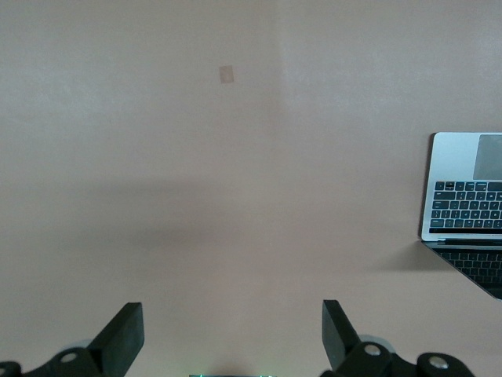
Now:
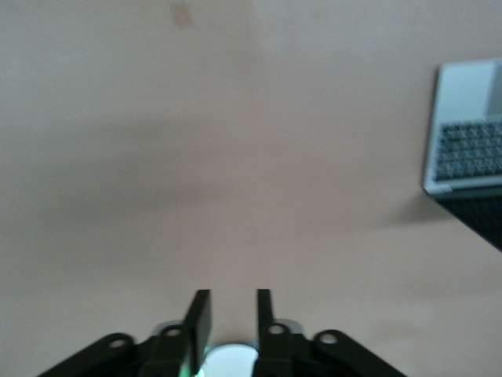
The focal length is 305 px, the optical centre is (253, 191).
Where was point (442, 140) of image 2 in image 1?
[438, 197]
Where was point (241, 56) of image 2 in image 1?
[269, 110]
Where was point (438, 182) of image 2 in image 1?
[433, 233]
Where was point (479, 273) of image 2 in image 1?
[478, 332]
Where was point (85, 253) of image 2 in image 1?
[108, 264]
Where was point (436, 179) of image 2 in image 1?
[432, 230]
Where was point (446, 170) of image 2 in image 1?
[441, 223]
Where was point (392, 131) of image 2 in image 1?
[393, 183]
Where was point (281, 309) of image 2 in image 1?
[281, 345]
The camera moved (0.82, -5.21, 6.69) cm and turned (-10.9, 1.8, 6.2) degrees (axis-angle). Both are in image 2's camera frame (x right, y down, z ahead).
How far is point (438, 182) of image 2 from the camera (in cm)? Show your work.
Same point in image 1: (433, 233)
Lens distortion: small
With the camera's turn undone = (433, 233) rotated by (10.9, -1.8, -6.2) degrees = (420, 156)
Disparity in y = 156 - 182 = -26 px
Pixels from centre = 156 - 191 = -35 px
Depth = (focal length * move down - pixels from centre * move ahead) / disparity = (305 * (-5.21) - (-35) * 6.69) / (-26) = (-1589.05 - (-234.15)) / (-26) = -1354.9 / (-26) = 52.1 cm
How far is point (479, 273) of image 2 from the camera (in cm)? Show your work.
Same point in image 1: (478, 332)
Lens distortion: small
With the camera's turn undone = (478, 332) rotated by (10.9, -1.8, -6.2) degrees = (461, 242)
Disparity in y = 242 - 273 = -31 px
Pixels from centre = 242 - 191 = 51 px
Depth = (focal length * move down - pixels from centre * move ahead) / disparity = (305 * (-5.21) - 51 * 6.69) / (-31) = (-1589.05 - 341.19) / (-31) = -1930.24 / (-31) = 62.3 cm
